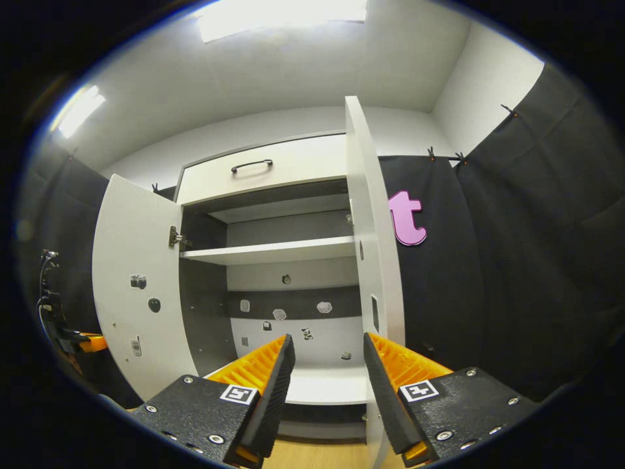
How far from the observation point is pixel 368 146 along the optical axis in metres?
0.185

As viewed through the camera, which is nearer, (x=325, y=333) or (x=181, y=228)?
(x=181, y=228)

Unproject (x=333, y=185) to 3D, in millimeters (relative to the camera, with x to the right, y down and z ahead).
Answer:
(52, -138, 506)

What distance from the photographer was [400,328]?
13.4 centimetres

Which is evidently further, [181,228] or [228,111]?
[228,111]

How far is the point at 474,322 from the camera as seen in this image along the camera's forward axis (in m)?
0.688

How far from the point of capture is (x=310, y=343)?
66.4cm

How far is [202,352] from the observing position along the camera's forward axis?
49.2 cm

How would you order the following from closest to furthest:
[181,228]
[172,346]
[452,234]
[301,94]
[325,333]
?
[172,346] → [181,228] → [325,333] → [452,234] → [301,94]

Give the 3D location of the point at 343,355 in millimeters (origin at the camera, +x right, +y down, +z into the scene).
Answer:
(106, 496, 631)

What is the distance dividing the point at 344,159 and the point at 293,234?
0.366 meters

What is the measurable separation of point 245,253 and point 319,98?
2399mm

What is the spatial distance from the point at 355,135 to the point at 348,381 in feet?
2.360

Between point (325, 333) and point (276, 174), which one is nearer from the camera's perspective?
point (276, 174)

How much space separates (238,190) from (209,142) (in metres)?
2.117

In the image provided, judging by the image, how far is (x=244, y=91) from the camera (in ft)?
5.620

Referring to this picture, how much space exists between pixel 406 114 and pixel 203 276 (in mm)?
2728

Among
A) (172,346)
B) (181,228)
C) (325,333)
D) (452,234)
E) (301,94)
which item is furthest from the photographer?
(301,94)

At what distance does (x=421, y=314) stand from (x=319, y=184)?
0.771m

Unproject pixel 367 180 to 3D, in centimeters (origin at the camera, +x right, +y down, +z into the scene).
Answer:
(4.8, -5.5, 17.4)

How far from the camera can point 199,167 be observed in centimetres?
57.6

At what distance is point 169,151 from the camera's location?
6.805 ft

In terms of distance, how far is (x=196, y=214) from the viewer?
615 millimetres
